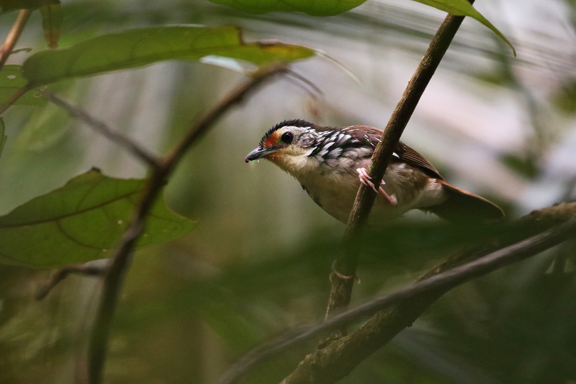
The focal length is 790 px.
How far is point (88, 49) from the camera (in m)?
0.35
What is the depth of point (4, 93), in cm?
36.1
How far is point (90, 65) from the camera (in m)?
0.35
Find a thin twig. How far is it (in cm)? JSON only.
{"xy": [383, 160], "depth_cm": 43.9}
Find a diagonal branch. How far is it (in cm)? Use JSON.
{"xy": [105, 130], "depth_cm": 33.5}
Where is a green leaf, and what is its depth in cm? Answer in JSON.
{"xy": [152, 51], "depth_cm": 35.9}
